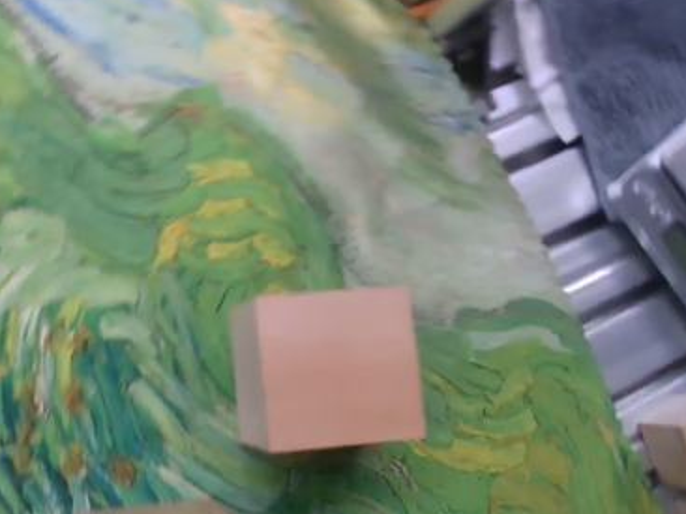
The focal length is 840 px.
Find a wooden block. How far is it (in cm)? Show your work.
Position in the image: (328, 387)
Opposite edges: (320, 293), (334, 446)
Apparent size = sqrt((334 - 320)^2 + (446 - 293)^2) = 154 px
True size ≈ 5.6 cm
Distance from the camera = focal length * true size / apparent size = 840 * 5.6 / 154 = 30.5 cm
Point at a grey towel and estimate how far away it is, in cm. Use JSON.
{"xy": [655, 32], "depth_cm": 40.0}
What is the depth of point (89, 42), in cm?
36.5
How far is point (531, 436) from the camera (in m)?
0.385
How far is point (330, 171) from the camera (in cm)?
37.9
